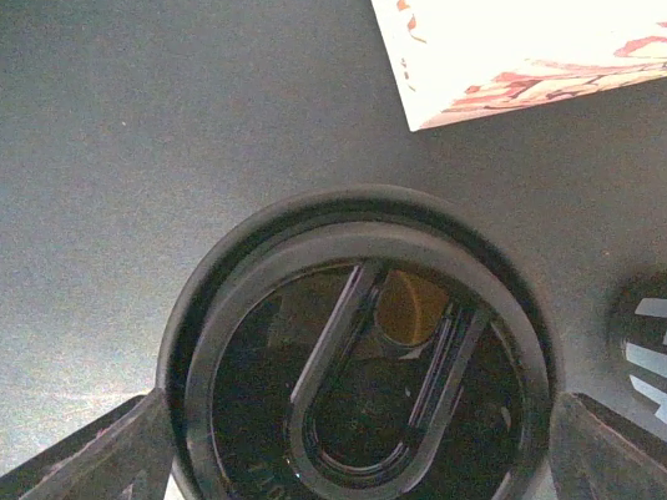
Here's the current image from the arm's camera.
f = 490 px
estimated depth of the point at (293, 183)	213 millimeters.
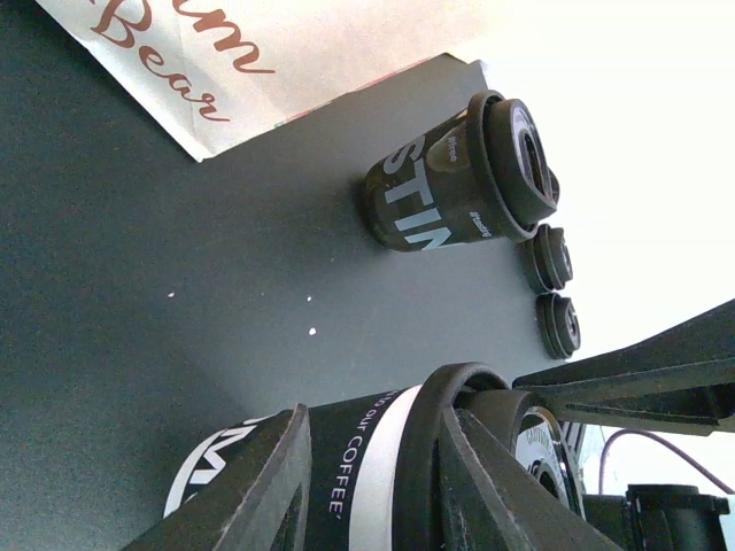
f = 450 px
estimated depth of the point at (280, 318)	219 millimeters.
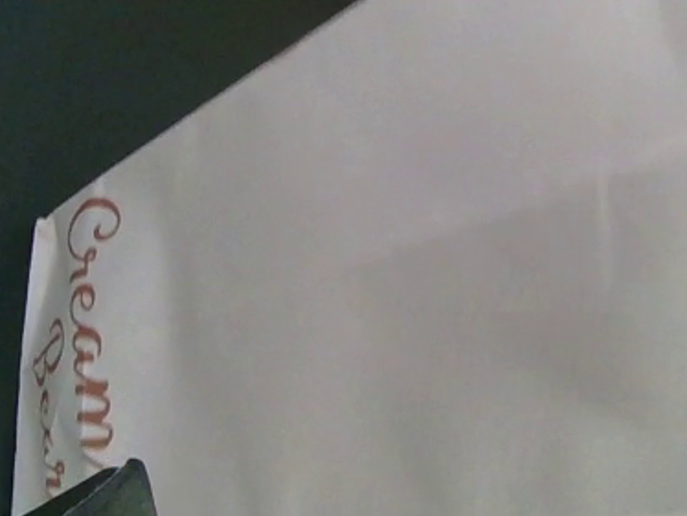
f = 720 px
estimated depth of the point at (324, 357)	160 millimeters.
